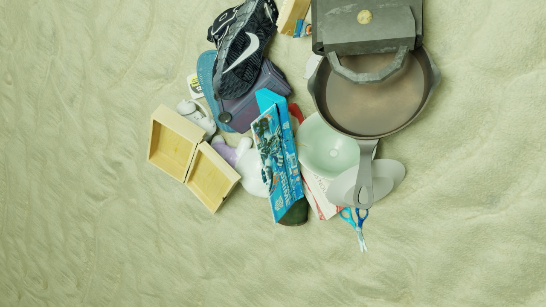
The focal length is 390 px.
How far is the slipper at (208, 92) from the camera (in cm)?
95.3
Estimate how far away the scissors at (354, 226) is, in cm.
93.3
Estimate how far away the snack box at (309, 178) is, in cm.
90.0
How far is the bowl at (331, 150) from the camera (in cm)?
86.4
